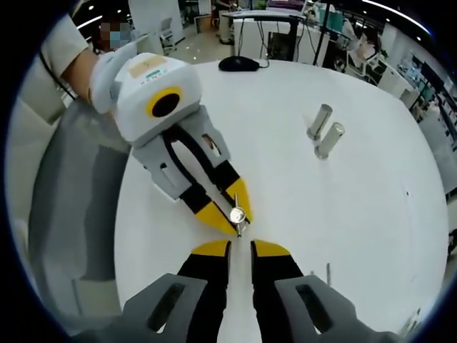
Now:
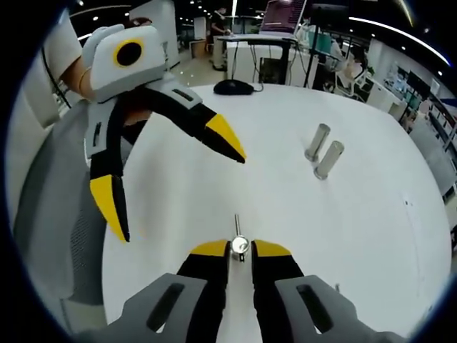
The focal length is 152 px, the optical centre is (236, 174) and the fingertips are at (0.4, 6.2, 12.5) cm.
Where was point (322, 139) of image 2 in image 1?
[324, 119]
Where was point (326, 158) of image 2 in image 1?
[327, 138]
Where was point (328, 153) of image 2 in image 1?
[329, 134]
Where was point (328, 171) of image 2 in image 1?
[328, 151]
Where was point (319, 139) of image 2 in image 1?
[321, 119]
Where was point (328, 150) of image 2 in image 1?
[329, 131]
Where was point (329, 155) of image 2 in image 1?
[329, 136]
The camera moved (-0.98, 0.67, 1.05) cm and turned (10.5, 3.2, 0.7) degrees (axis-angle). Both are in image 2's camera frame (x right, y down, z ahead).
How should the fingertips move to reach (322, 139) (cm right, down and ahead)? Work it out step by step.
Match in image 1: (324, 119)
Lens distortion: too large to triangulate
Depth: about 19.7 cm
Right of the camera: about 12.9 cm
Down from the camera: about -5.3 cm
Offset = (right, down, depth) - fingertips = (12.9, -5.3, 19.7) - (0.4, 6.2, 12.5) = (12.5, -11.5, 7.2) cm
Between the fingers? no
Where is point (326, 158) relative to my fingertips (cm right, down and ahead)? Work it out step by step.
Match in image 1: (327, 138)
Lens distortion: large, but it has little effect on this depth
With the camera's turn undone = (327, 138) rotated by (-10.5, -3.2, -0.7) degrees = (313, 166)
Disparity in x = 313 - 326 = -13 px
Pixels from centre = 313 - 236 = 77 px
Depth = (focal length * move right - pixels from centre * move ahead) / disparity = (152 * (-0.98) - 77 * 1.05) / (-13) = (-148.96 - 80.85) / (-13) = -229.81 / (-13) = 17.7 cm
Right of the camera: about 12.2 cm
Down from the camera: about -2.2 cm
Offset = (right, down, depth) - fingertips = (12.2, -2.2, 17.7) - (0.4, 6.2, 12.5) = (11.8, -8.4, 5.2) cm
Between the fingers? no
